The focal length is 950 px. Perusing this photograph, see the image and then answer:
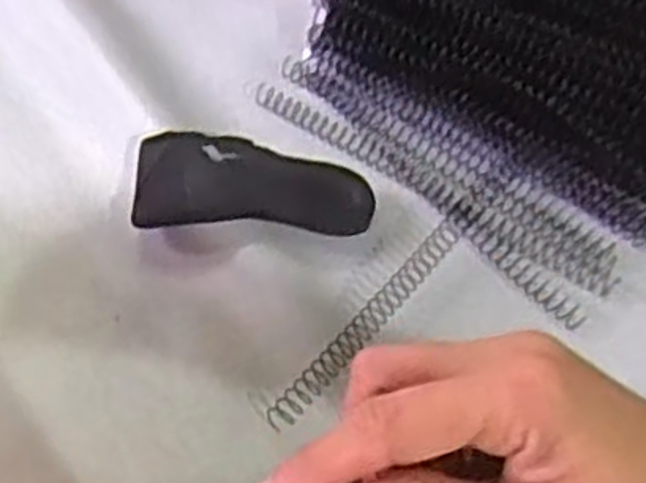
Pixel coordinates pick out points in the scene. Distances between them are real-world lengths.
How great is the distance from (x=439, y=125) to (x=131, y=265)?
0.187 m

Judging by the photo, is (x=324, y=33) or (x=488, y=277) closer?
(x=488, y=277)

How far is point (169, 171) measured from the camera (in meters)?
0.480

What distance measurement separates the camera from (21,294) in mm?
440

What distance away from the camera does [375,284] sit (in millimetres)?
467

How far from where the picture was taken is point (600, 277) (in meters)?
0.481

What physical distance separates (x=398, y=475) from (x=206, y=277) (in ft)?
0.734

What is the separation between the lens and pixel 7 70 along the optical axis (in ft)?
1.735

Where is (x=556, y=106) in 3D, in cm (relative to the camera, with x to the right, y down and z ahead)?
(11.8, -6.9, 50.5)

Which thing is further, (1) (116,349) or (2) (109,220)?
(2) (109,220)

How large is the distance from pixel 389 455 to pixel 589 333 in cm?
24.5

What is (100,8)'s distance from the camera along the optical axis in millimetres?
570

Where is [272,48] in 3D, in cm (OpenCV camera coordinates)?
(-3.0, -11.3, 56.0)

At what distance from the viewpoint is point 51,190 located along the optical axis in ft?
1.579

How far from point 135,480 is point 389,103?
0.841 ft

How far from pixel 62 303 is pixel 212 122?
0.462ft

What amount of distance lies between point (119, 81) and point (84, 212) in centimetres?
9.6

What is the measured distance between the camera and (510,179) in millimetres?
512

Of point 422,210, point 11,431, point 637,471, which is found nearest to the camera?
point 637,471

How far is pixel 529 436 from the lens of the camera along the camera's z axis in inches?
9.57

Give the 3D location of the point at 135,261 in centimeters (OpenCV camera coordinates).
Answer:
(-9.2, 1.0, 46.0)

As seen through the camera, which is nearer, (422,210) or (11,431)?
(11,431)

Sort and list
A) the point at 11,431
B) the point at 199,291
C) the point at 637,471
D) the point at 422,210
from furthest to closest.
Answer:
the point at 422,210
the point at 199,291
the point at 11,431
the point at 637,471
